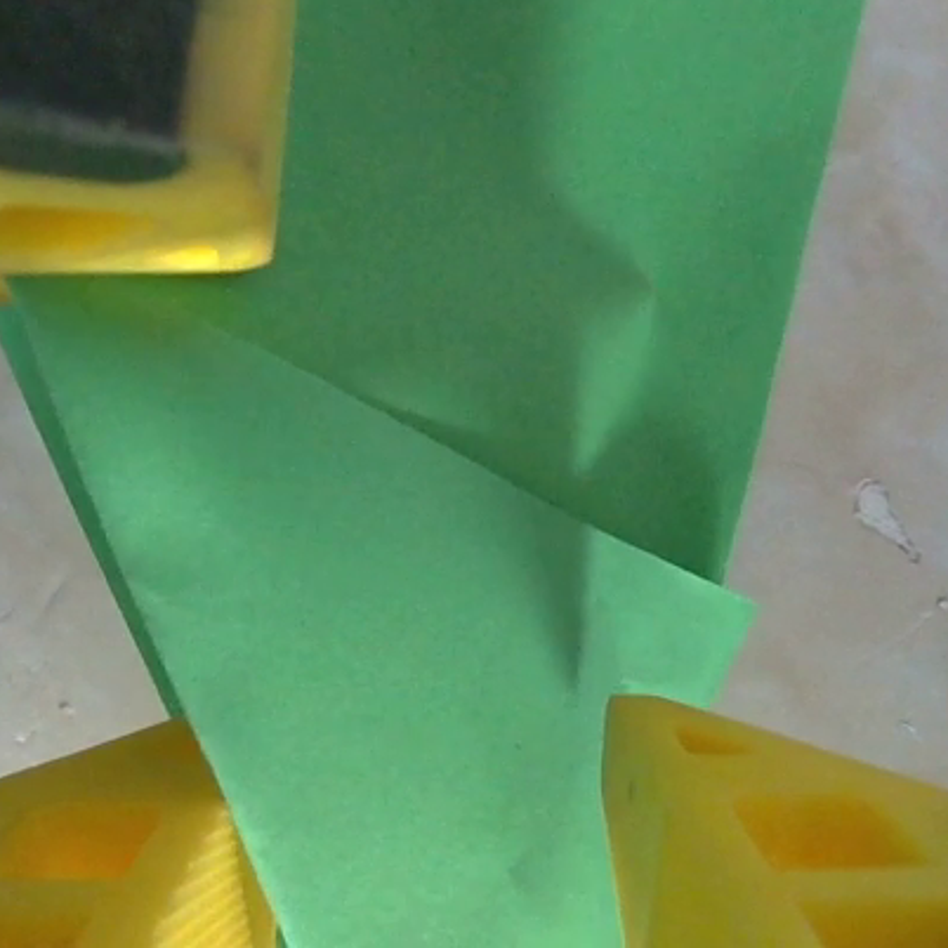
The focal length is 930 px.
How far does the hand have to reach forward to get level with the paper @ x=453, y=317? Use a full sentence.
The paper @ x=453, y=317 lies ahead of the gripper tips, along the gripper axis, by 0.036 m.

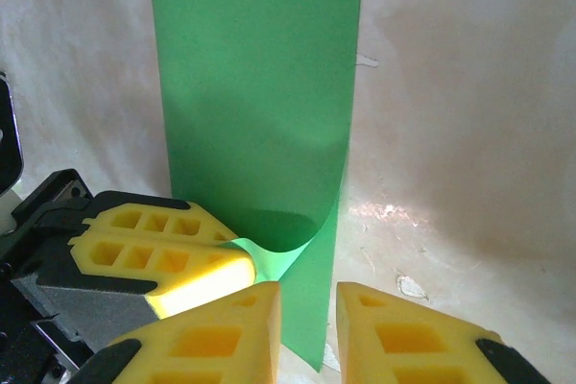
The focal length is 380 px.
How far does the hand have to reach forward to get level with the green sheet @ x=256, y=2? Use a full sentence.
The green sheet @ x=256, y=2 lies ahead of the gripper tips, along the gripper axis, by 0.066 m.

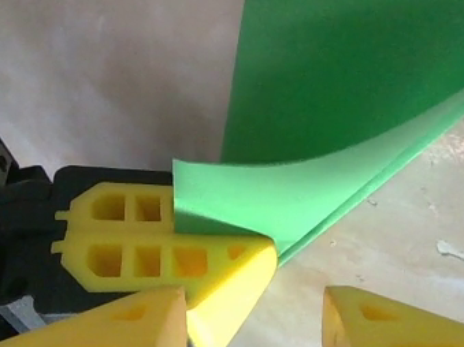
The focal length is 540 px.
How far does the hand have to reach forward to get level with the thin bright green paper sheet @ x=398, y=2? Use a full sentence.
The thin bright green paper sheet @ x=398, y=2 lies ahead of the gripper tips, along the gripper axis, by 0.054 m.

